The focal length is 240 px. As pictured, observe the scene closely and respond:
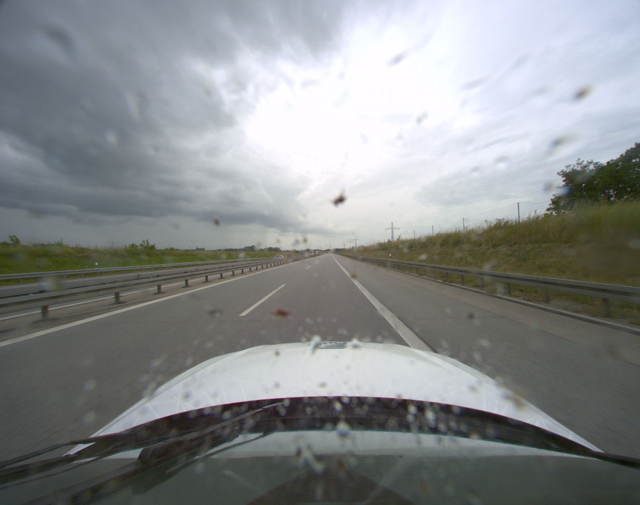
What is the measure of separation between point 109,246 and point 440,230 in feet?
116

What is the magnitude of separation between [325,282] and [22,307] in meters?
9.62

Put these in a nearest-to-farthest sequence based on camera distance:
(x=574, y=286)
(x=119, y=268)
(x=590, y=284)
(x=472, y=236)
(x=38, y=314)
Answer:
(x=590, y=284) < (x=574, y=286) < (x=38, y=314) < (x=472, y=236) < (x=119, y=268)

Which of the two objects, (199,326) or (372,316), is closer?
(199,326)

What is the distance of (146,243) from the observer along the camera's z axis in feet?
141

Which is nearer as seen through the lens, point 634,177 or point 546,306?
point 546,306

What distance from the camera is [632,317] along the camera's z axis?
4668 millimetres

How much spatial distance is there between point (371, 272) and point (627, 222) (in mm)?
12129

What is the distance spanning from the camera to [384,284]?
36.7ft

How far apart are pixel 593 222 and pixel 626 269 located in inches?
127

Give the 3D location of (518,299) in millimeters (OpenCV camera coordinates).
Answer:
(5618, 1385, 6921)

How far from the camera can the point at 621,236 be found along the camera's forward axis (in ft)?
23.9

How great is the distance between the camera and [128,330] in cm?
490

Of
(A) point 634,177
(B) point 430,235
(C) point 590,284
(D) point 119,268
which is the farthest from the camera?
(A) point 634,177

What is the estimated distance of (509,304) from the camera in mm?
6601

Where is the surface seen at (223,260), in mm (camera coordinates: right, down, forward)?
(-21603, 1865, 50987)

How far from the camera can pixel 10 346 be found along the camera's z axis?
13.5ft

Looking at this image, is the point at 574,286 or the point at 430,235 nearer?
the point at 574,286

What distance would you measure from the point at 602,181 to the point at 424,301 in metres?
39.2

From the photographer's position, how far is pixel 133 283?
332 inches

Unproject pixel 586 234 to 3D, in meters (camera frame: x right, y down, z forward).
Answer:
(9.06, -0.55, 8.29)

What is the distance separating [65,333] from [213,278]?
41.1ft

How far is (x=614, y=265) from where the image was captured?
6571 millimetres
